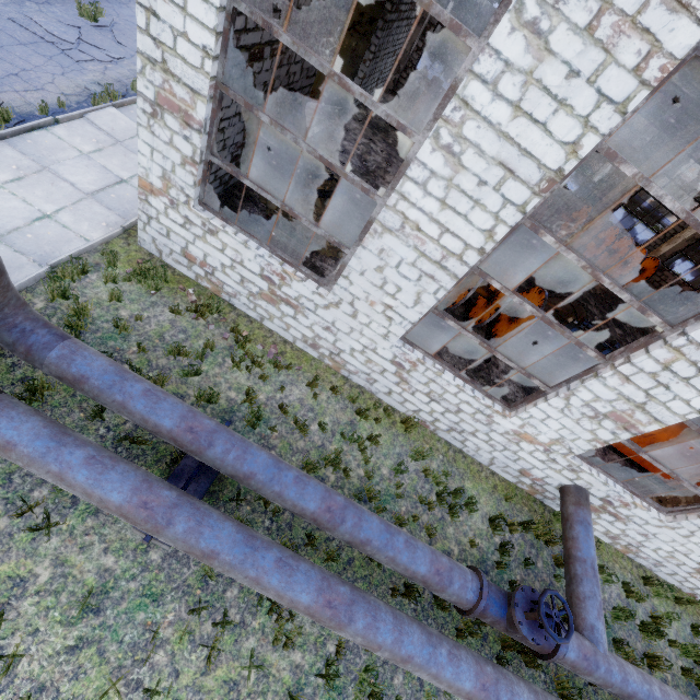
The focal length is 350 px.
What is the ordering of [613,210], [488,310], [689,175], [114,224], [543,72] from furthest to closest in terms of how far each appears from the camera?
1. [689,175]
2. [613,210]
3. [488,310]
4. [114,224]
5. [543,72]

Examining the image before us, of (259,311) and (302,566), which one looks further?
(259,311)

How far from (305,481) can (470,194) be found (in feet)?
15.2

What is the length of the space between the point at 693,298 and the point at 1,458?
101 feet

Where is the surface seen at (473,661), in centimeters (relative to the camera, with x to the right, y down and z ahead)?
(174, 441, 496)

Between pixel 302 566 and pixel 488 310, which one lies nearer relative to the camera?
pixel 302 566

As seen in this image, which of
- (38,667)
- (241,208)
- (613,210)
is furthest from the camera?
(613,210)

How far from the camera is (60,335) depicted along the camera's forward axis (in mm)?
4770

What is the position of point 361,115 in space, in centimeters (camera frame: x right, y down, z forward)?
(52, -1055, 1573)

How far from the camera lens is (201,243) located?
6871 millimetres

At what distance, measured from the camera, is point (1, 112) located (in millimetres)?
7383

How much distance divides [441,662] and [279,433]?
13.8 ft

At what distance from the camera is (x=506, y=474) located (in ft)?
28.3

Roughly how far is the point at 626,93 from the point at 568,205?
20.3 meters

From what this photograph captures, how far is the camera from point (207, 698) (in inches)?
177

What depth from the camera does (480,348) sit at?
10.5 metres

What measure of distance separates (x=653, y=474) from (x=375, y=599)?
10.9 meters

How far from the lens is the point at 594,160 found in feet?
125

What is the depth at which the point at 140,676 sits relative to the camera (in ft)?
14.2

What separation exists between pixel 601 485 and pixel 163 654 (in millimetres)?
8591

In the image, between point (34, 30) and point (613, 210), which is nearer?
point (34, 30)

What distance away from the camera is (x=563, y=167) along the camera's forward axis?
409 centimetres

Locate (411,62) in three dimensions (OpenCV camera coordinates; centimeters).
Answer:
(324, -1503, 1833)
